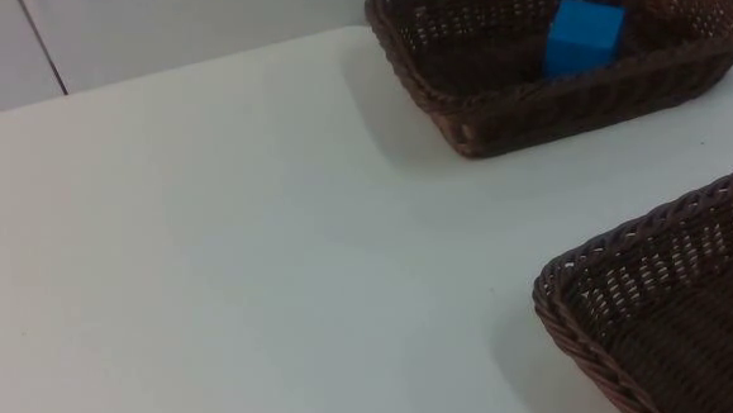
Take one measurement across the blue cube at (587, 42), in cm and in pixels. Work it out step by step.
Actual span ≈ 5.2 cm
Endpoints: (548, 35), (616, 48)
Apparent span = sqrt((616 - 548)^2 + (48 - 35)^2) = 69 px
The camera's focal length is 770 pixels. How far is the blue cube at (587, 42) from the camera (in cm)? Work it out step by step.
Distance = focal length * actual span / apparent span = 770 * 5.2 / 69 = 58.0 cm
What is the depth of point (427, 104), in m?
0.55
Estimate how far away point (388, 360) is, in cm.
49.2
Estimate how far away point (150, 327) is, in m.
0.52
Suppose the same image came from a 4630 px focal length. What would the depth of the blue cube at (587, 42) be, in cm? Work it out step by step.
Distance = focal length * actual span / apparent span = 4630 * 5.2 / 69 = 348.9 cm
